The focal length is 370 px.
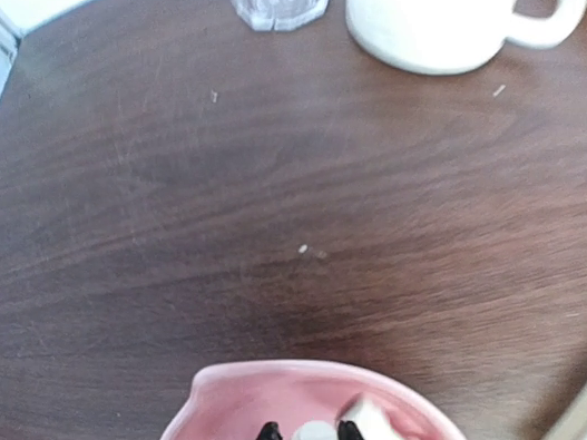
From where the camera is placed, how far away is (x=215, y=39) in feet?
0.779

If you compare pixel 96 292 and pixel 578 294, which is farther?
pixel 96 292

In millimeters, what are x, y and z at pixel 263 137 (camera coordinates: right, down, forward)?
(-16, -45, 201)

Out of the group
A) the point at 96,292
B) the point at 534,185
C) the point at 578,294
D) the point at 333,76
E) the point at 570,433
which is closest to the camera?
the point at 570,433

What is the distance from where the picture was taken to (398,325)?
156mm

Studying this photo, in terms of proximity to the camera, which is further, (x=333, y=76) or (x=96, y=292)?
(x=333, y=76)

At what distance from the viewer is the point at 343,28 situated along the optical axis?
0.221 meters

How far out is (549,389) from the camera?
0.132 meters

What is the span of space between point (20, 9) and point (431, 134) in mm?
451

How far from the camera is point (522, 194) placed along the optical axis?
0.165 metres

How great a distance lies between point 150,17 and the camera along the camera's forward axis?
0.265m

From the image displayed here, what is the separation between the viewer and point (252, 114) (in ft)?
0.682

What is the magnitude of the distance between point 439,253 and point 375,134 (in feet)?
0.230

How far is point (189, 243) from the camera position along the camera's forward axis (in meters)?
0.187

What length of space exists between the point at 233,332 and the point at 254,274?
29 millimetres

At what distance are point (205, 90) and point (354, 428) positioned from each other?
0.670 ft

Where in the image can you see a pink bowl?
(274, 373)

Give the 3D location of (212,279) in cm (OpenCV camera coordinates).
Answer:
(-4.0, 2.8, 17.8)
